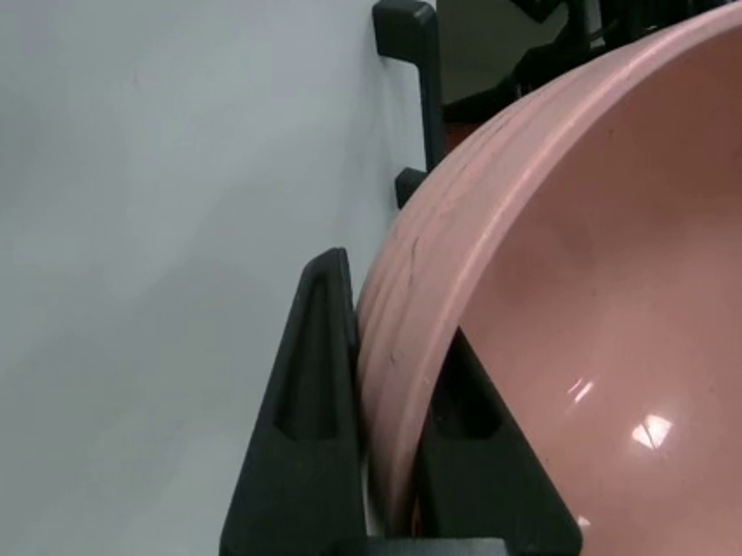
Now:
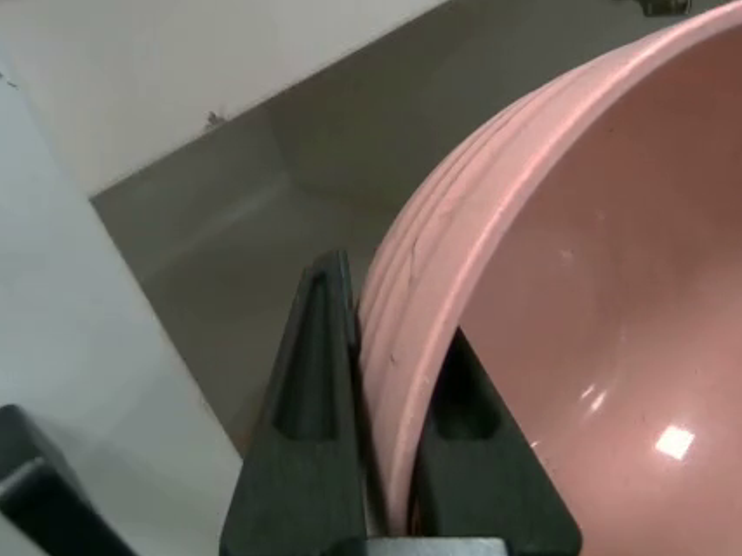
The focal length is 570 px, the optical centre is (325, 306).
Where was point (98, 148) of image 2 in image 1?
out of view
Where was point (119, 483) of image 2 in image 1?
[402, 96]
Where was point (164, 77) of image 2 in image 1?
out of view
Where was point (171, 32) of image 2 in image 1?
out of view
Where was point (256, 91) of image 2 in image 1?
out of view
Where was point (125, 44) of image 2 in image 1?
out of view
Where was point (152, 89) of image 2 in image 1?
out of view
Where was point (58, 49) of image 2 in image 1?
out of view
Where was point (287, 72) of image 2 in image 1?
out of view
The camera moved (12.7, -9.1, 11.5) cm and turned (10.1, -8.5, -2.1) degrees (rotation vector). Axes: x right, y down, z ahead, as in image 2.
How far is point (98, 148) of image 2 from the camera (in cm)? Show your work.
In image 1: out of view, so can't triangulate
Depth ≈ 12.2 cm
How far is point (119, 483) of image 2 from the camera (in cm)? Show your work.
In image 1: (402, 96)
Lens distortion: small
With the camera's turn undone = (402, 96) rotated by (-10.1, 8.5, 2.1) degrees = (491, 204)
Parallax in x = 491 - 119 = 372 px
Pixels from centre = 491 - 325 = 166 px
Depth = (focal length × move right - pixels from centre × move ahead) / parallax = (570 × 12.7 - 166 × 11.5) / 372 = (7239 - 1909) / 372 = 5330 / 372 = 14.3 cm
